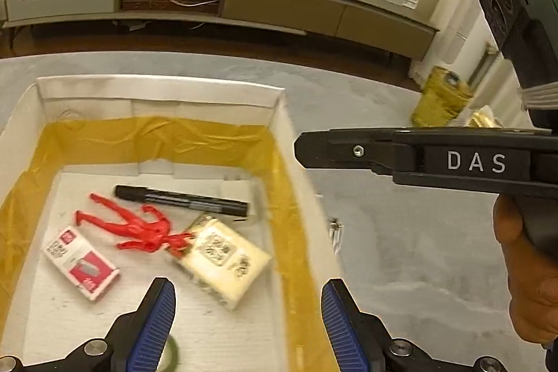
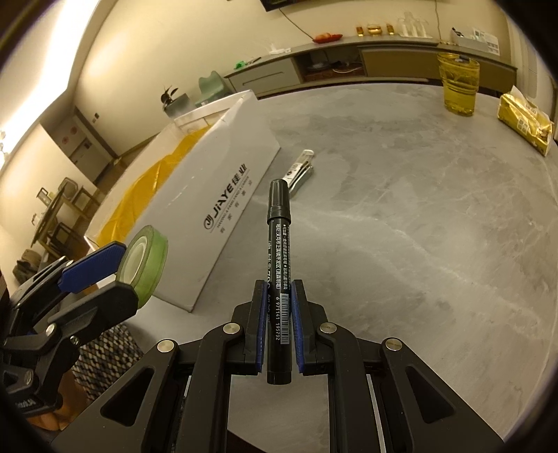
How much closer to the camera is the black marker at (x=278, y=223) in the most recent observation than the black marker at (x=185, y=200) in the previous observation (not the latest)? 15.7 centimeters
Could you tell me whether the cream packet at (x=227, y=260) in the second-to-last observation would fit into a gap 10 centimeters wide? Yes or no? yes
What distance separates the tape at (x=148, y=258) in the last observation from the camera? about 8.8 centimeters
